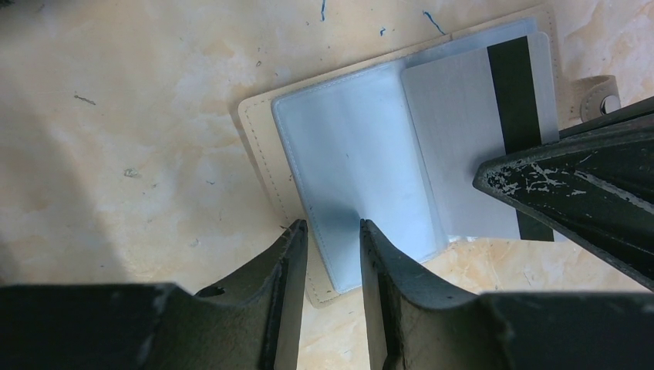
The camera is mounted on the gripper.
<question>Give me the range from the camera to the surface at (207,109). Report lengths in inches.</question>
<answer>5.4</answer>
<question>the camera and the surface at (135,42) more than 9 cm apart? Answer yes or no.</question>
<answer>Yes.</answer>
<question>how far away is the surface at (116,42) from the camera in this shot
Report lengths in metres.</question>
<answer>0.124</answer>
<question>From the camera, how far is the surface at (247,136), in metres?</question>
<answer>0.143</answer>
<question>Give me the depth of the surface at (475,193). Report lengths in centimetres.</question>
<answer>15.0</answer>
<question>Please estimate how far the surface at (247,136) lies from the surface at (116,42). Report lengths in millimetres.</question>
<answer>59</answer>
